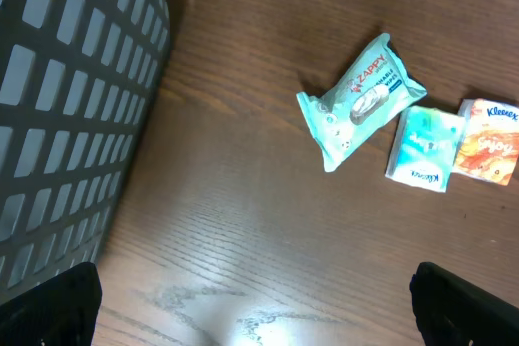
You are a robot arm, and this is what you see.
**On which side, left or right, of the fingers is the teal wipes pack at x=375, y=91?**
right

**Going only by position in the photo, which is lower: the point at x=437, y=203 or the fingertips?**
The fingertips

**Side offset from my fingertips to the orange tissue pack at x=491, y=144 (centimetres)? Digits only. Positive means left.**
-22.1

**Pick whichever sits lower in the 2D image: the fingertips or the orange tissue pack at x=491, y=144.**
The fingertips

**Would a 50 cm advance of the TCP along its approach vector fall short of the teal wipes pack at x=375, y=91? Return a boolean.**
False

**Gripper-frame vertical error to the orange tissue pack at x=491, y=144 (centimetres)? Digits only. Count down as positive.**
4.0

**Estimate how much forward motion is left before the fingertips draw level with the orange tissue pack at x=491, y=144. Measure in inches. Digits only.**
8.1

